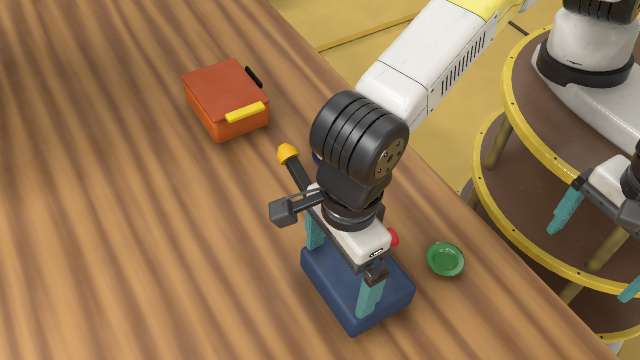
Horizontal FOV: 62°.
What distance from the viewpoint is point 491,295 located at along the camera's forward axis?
0.778 meters

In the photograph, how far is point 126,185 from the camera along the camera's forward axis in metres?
0.875

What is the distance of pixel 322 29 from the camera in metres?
2.656

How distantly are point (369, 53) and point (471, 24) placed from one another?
6.871ft

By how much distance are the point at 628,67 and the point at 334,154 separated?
758 millimetres

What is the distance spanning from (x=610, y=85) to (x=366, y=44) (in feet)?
5.643

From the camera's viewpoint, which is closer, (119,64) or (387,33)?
(119,64)

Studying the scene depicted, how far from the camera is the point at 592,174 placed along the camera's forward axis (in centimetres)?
62.6

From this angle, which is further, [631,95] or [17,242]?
[631,95]

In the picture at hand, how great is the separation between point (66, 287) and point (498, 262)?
0.641m

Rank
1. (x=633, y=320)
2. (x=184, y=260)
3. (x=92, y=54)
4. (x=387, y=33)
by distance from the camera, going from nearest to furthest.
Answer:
(x=184, y=260) → (x=92, y=54) → (x=633, y=320) → (x=387, y=33)

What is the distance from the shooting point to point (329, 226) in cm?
60.8

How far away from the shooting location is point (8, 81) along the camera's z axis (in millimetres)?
1022

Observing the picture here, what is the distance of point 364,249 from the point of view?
571mm

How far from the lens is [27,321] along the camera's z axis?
718mm

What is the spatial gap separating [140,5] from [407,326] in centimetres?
93.0

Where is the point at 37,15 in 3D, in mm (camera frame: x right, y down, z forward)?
(-622, -362, 1162)

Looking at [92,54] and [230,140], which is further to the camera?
[92,54]

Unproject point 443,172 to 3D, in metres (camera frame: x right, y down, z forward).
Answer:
(0.488, -0.030, 2.086)

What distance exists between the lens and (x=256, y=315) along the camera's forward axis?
0.740 meters

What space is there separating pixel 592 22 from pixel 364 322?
68.7 centimetres

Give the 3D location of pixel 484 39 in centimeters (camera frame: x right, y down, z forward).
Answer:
(16.7, -14.3, 53.6)

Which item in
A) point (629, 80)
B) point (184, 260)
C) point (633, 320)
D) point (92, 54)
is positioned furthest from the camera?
point (633, 320)
